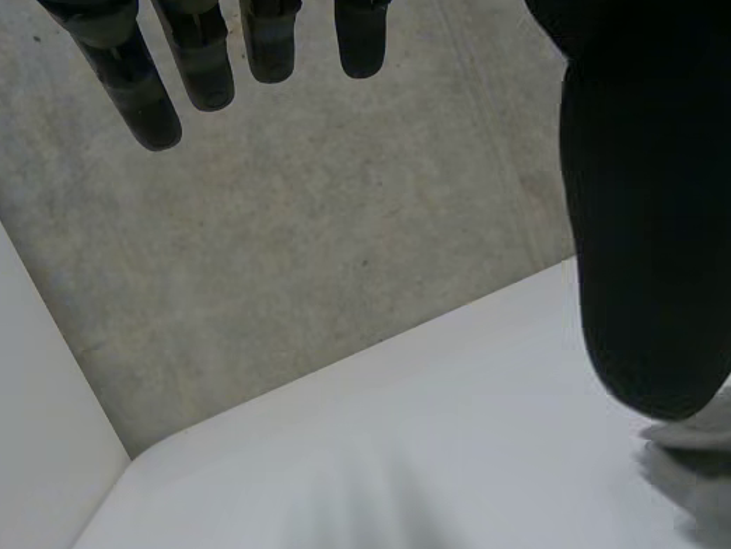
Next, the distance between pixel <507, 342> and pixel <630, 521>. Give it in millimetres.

272 mm

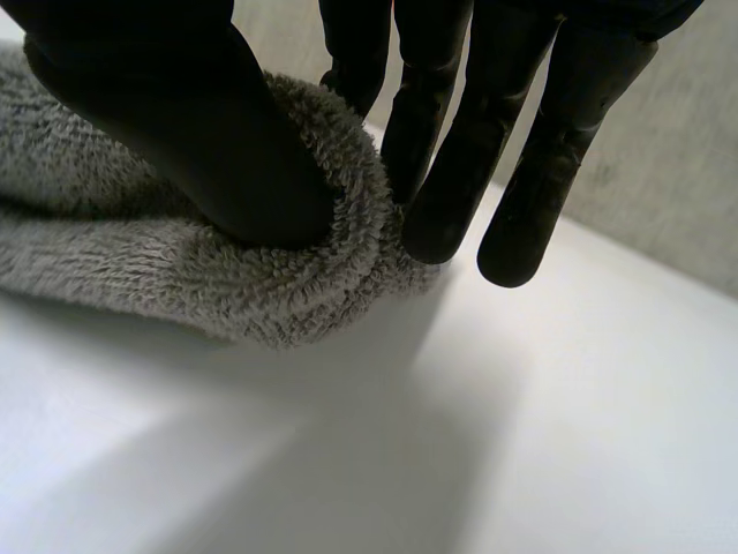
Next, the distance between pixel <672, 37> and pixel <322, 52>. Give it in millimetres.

500 mm

